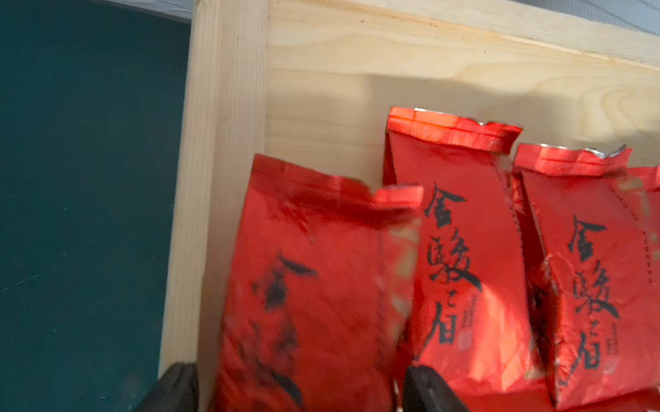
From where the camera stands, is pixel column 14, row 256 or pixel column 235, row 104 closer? pixel column 235, row 104
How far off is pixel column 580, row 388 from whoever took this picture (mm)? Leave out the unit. 139
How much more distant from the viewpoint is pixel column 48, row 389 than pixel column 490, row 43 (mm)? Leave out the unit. 98
